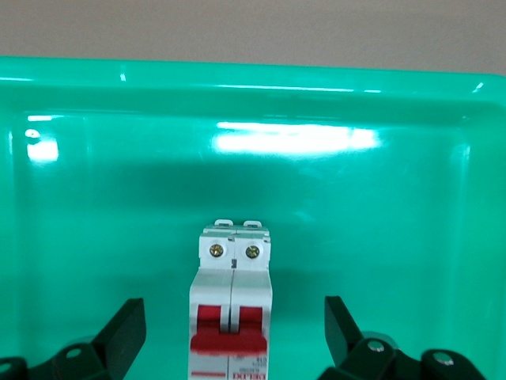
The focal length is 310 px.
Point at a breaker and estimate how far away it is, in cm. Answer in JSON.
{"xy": [231, 290], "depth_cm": 14.1}
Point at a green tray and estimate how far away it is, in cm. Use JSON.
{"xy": [371, 172], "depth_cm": 19.3}
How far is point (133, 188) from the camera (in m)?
0.192
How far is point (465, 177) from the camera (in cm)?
18.9
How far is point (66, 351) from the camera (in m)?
0.102
